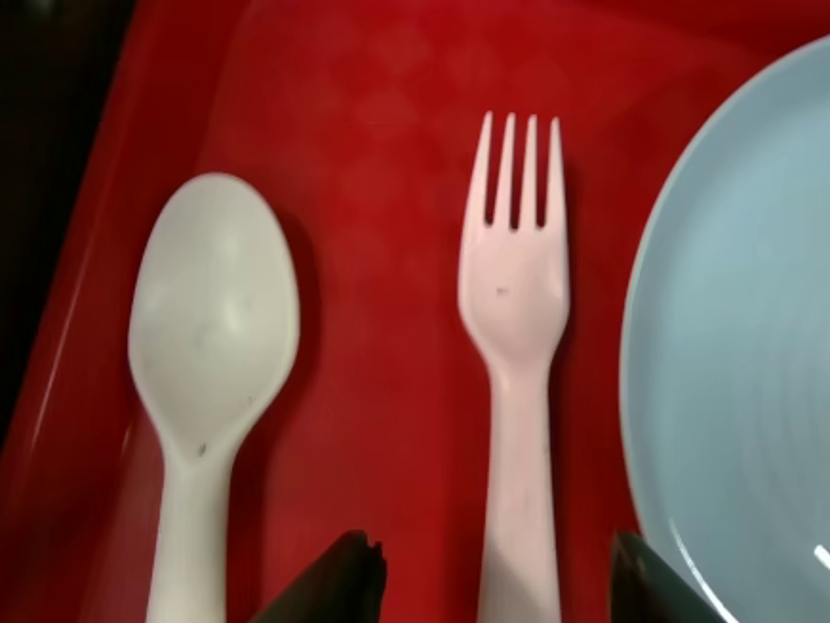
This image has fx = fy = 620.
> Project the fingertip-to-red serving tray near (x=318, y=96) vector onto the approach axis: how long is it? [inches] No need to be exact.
3
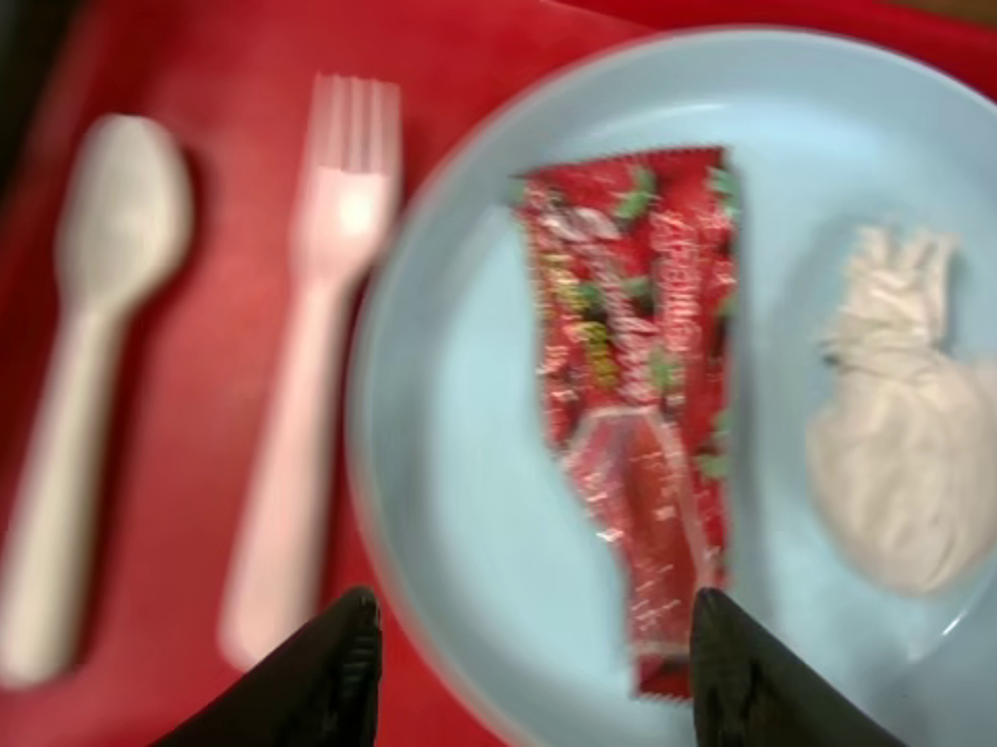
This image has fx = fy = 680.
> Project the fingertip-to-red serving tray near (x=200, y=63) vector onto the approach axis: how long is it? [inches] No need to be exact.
6
